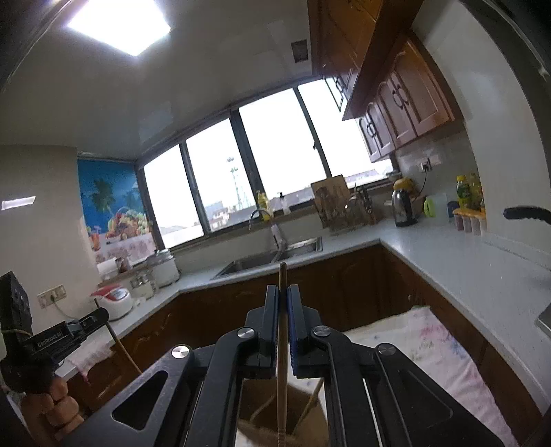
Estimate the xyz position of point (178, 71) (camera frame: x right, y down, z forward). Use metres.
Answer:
(-0.695, -1.132, 1.006)

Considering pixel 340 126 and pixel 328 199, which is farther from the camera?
pixel 340 126

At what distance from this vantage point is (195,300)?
1.381 m

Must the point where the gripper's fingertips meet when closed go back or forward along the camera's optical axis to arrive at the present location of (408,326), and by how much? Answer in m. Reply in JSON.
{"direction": "forward", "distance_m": 0.292}

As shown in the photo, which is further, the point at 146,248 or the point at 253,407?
the point at 146,248

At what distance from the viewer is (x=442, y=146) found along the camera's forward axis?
0.882m

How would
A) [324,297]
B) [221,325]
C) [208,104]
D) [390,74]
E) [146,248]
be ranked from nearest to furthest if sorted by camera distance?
1. [390,74]
2. [324,297]
3. [221,325]
4. [208,104]
5. [146,248]

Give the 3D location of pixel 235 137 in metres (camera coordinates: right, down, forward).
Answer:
(-0.421, -0.945, 1.850)

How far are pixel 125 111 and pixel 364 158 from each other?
2065 mm

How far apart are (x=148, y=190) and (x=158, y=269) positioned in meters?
1.073

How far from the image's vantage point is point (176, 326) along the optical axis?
124.4 cm

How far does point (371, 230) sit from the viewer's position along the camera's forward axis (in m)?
1.313

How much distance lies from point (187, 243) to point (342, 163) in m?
1.696

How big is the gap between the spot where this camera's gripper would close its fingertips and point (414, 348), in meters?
0.426

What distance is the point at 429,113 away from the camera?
0.565 meters

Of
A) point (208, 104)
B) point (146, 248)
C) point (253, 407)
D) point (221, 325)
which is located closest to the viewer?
point (253, 407)

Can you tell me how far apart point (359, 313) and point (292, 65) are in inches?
77.51

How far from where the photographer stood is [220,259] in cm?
193.5

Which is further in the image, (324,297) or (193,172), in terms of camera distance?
(193,172)

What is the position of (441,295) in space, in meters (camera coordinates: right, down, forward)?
(0.458, 0.169, 0.452)

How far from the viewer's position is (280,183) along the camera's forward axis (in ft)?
6.109

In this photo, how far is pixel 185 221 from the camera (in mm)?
2077

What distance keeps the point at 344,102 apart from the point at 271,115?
0.767 m

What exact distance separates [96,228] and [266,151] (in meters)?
1.722

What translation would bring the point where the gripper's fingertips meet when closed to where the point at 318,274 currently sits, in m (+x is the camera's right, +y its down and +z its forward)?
(0.224, 0.188, 1.067)

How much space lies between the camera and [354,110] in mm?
1312

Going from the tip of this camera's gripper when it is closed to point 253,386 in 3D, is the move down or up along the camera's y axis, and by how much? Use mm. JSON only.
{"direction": "down", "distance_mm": 194}
